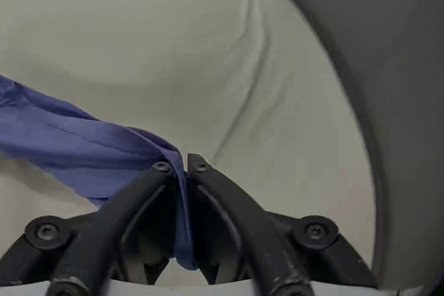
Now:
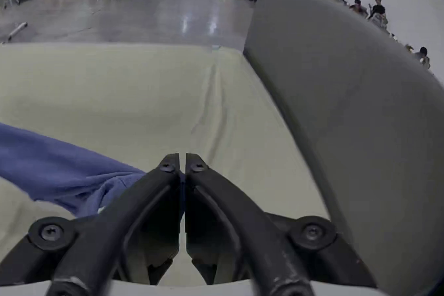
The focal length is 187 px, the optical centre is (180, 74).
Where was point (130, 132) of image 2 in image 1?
[160, 42]
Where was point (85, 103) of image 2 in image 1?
[107, 14]
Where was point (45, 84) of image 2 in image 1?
[61, 0]
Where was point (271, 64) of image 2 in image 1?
out of view
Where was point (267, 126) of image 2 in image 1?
[312, 59]
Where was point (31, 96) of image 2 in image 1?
[44, 12]
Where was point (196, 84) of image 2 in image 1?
[234, 4]
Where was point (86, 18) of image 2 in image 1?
out of view
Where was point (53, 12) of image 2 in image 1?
out of view
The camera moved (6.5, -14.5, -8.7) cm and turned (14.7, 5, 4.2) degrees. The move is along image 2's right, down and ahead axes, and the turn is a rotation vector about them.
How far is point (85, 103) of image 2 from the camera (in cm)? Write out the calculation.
Match in image 1: (107, 14)
Lens distortion: too large to triangulate
Estimated depth ~ 65.8 cm
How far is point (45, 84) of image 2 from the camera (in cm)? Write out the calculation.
Match in image 1: (61, 0)
Lens distortion: too large to triangulate
Estimated depth ~ 69.9 cm
